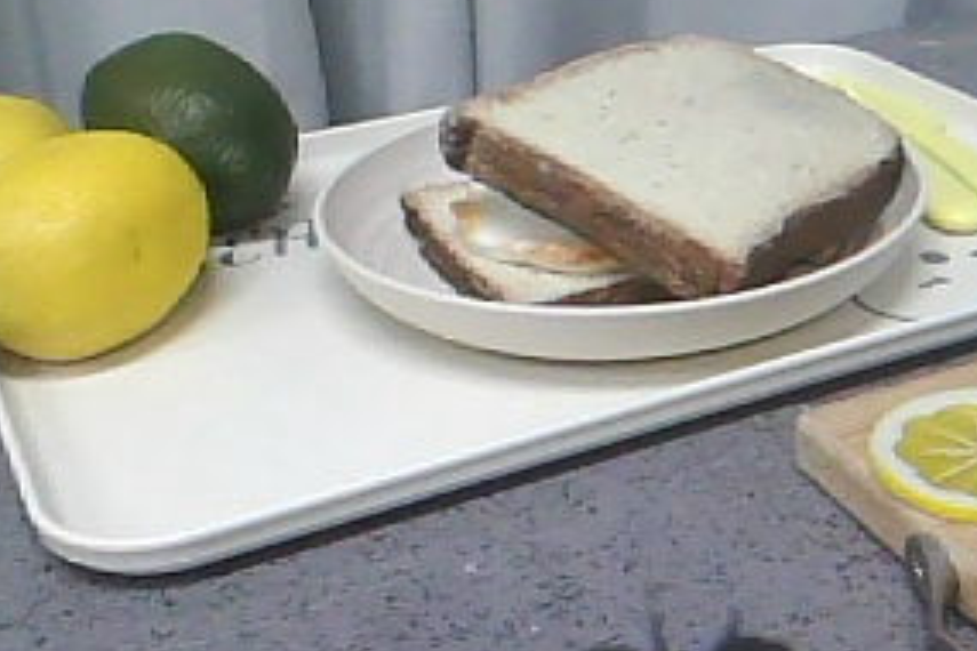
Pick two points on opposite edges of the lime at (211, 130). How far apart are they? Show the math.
True span ≈ 7.2 cm
Edges: (118, 52), (284, 190)
Span in the image = √((284 - 118)² + (190 - 52)²) = 216 px
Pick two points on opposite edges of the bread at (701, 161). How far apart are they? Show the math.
True span ≈ 11.2 cm
Edges: (549, 73), (851, 249)
Span in the image = √((851 - 549)² + (249 - 73)²) = 350 px
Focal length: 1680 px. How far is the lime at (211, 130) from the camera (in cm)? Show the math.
Depth = focal length · true span / span in the image = 1680 · 7.2 / 216 = 56.0 cm
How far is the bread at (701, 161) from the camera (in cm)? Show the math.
Depth = focal length · true span / span in the image = 1680 · 11.2 / 350 = 53.8 cm
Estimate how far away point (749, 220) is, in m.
0.489
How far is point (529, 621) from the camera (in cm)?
38.5
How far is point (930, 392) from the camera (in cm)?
44.7
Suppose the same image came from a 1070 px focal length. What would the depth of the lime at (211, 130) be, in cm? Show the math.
Depth = focal length · true span / span in the image = 1070 · 7.2 / 216 = 35.7 cm
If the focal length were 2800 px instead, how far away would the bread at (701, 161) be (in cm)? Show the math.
Depth = focal length · true span / span in the image = 2800 · 11.2 / 350 = 89.6 cm
